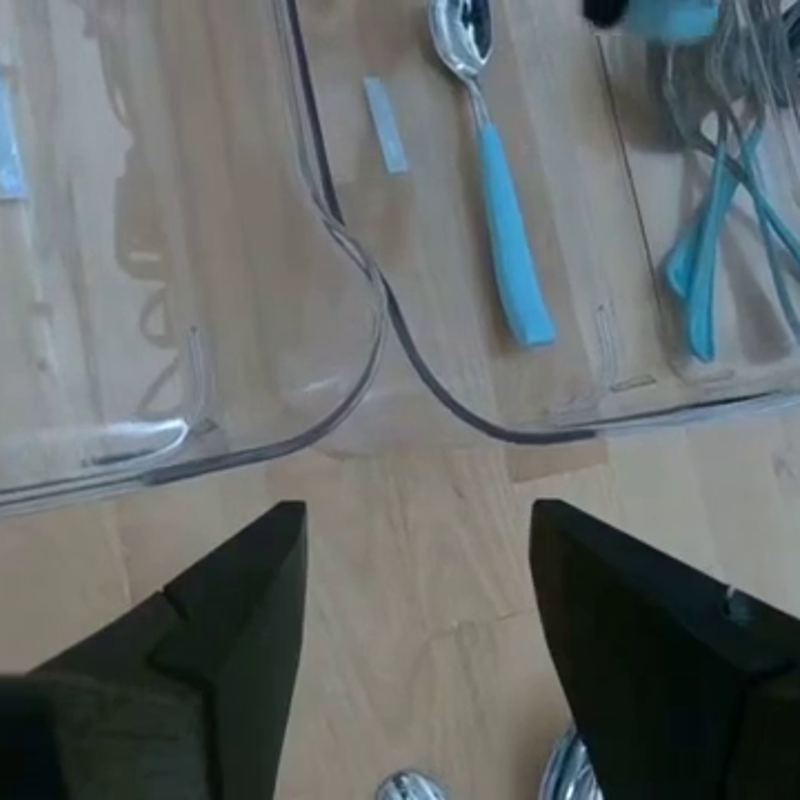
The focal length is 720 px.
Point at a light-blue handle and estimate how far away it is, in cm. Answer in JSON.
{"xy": [518, 290], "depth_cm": 27.9}
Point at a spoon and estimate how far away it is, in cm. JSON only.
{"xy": [470, 41], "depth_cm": 29.0}
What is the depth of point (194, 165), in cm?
24.0
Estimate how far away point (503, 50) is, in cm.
30.3
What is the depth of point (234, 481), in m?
0.23
